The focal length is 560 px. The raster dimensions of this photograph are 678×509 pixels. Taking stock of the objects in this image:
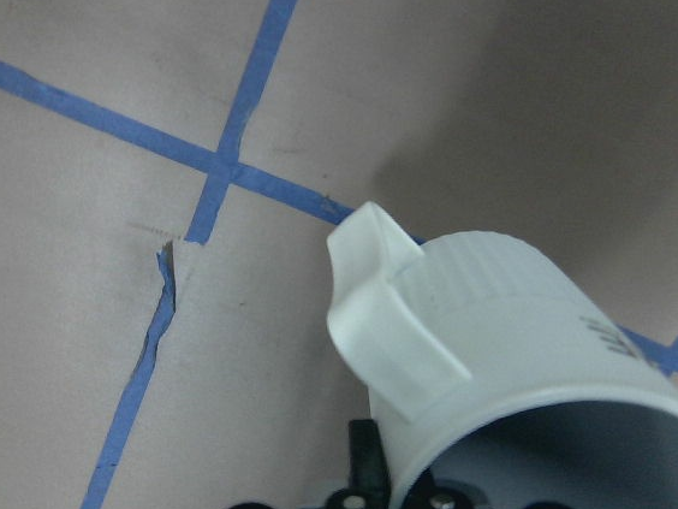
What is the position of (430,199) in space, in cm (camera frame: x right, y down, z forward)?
(4.2, -2.5, 25.6)

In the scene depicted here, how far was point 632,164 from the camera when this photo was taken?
0.832ft

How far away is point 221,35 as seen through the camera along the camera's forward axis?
232 millimetres

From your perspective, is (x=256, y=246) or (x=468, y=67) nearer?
(x=468, y=67)

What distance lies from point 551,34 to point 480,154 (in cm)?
5.7

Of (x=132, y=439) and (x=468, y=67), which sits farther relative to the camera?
(x=132, y=439)

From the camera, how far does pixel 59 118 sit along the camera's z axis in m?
0.240

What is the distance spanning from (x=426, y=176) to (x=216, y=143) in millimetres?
94

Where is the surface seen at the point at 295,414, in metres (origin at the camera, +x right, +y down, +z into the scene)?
(-0.023, 0.083, 0.289)

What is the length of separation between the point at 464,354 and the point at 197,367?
0.177 metres

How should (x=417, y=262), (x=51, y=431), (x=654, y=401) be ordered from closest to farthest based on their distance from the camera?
1. (x=654, y=401)
2. (x=417, y=262)
3. (x=51, y=431)

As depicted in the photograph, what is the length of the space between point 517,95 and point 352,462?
0.178 metres

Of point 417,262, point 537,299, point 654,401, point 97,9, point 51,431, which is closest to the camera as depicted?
point 654,401

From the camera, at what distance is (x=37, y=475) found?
0.296 meters

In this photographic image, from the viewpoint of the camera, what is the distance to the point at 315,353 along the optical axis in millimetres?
278

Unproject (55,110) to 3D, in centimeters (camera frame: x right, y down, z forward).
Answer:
(-12.2, -6.2, 23.9)

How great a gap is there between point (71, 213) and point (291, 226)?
0.100 meters

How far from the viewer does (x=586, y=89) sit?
243mm

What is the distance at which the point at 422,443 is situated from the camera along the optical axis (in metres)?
0.124

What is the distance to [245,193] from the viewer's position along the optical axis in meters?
0.253

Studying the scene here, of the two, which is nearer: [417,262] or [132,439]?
[417,262]

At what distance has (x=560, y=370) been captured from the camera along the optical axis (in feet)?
0.415

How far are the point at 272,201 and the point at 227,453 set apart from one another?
0.455 ft
